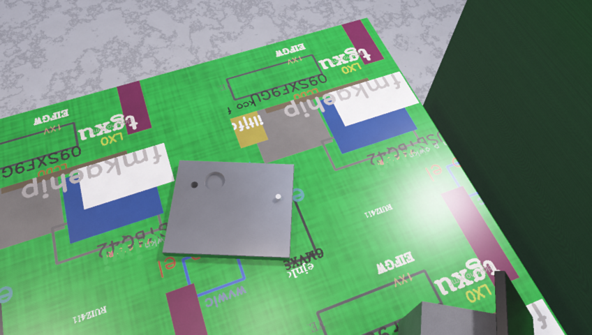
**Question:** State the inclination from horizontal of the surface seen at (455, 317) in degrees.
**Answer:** approx. 0°

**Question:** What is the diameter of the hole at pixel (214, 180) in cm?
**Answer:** approx. 3 cm

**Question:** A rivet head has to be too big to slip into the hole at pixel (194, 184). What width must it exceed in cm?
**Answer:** approx. 1 cm

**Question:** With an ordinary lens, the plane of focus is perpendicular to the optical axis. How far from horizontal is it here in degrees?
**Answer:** approx. 29°

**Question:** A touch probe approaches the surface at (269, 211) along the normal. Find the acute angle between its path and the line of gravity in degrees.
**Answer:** approx. 0°

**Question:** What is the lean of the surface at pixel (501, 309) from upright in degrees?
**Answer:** approx. 58°

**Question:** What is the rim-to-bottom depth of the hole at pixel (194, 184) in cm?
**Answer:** approx. 1 cm

